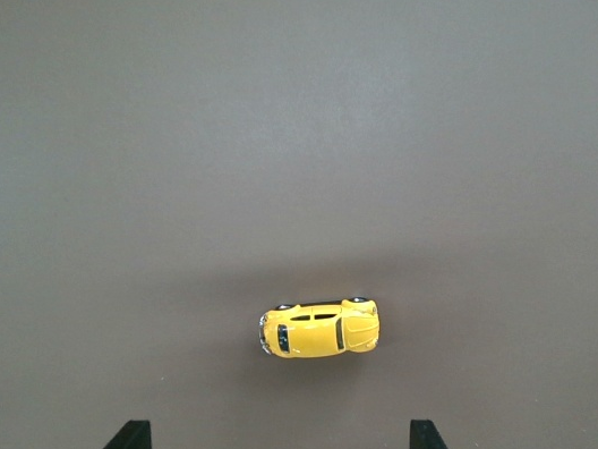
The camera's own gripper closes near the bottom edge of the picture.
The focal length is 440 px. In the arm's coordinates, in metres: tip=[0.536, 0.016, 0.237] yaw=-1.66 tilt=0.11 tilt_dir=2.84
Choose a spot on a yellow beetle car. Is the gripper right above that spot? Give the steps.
Yellow beetle car: at (324, 329)
Spot straight below the gripper: (304, 275)
Offset right in the picture ~ 0.018 m
Offset up in the picture ~ -0.042 m
Picture right, in the arm's axes = (cos(yaw), sin(yaw)) = (cos(-1.66), sin(-1.66)) = (-0.089, -0.996)
Picture up, in the arm's axes = (-sin(yaw), cos(yaw)) = (0.996, -0.089)
Move = offset right * picture right + offset up * picture up = 0.018 * (-0.089, -0.996) + (-0.042) * (0.996, -0.089) = (-0.043, -0.014) m
Target = tip + move = (0.536, 0.016) + (-0.043, -0.014) = (0.493, 0.002) m
Length of the move = sqrt((-0.043)**2 + (-0.014)**2) = 0.045 m
Lined up (within 0.02 m)? 0.045 >= 0.02, so no
